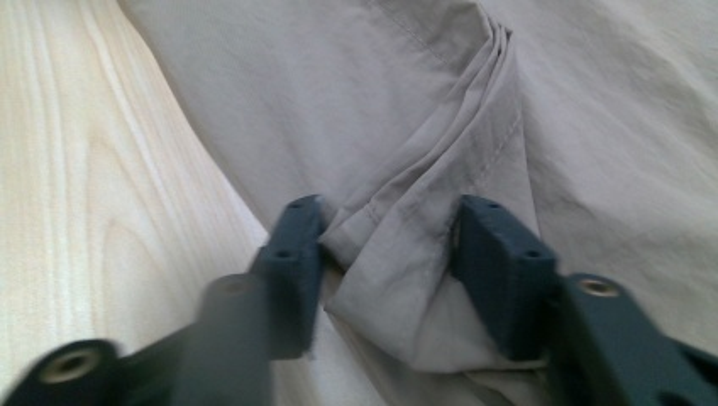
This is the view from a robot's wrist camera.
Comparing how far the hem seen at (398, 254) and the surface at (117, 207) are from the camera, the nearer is the hem seen at (398, 254).
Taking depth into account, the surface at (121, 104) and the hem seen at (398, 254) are thirteen centimetres apart.
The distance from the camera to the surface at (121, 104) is fifteen centimetres.
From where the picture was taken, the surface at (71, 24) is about seventeen centimetres away.
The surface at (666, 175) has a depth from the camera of eleven centimetres.
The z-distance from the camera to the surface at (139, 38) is seventeen centimetres.
